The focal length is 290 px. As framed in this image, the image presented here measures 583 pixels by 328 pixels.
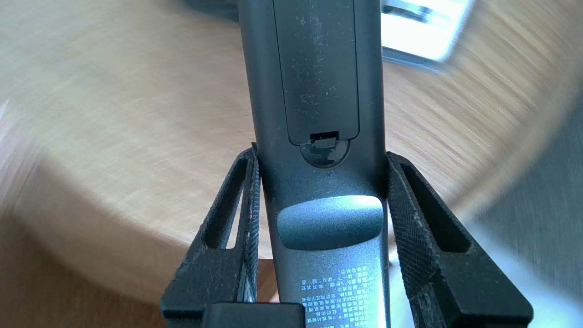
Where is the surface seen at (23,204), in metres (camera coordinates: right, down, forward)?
(-0.264, 0.039, 0.286)

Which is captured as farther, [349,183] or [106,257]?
[106,257]

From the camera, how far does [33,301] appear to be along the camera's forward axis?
0.263 meters

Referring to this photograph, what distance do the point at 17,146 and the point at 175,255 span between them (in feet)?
0.555

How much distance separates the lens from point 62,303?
28.0cm

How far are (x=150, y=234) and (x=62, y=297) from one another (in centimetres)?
9.8

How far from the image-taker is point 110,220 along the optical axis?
0.978ft

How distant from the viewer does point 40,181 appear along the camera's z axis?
10.93 inches

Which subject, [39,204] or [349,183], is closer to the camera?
[349,183]

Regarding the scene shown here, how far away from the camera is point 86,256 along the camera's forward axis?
12.15 inches

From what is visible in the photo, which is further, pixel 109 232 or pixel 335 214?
pixel 109 232

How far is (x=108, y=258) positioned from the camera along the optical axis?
31.2 centimetres

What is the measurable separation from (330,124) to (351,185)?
0.071ft

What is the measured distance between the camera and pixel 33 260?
28.5 cm

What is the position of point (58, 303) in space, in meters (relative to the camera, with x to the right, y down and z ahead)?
(-0.224, 0.132, 0.278)

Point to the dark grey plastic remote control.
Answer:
(319, 90)

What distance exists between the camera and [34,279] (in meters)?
0.276

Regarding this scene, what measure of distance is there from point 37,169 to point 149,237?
0.119 metres
